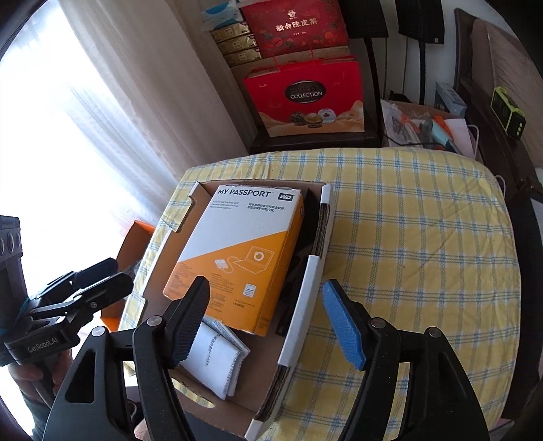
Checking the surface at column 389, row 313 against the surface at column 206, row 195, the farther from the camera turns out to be the surface at column 206, row 195.
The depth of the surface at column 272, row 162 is 328 mm.
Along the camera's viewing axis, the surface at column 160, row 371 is 47 mm out.
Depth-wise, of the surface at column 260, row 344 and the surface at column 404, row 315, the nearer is the surface at column 404, row 315.
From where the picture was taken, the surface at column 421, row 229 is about 198 mm away.
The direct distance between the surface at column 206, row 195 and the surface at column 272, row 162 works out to 121 mm.
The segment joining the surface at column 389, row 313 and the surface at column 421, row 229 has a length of 107 mm.
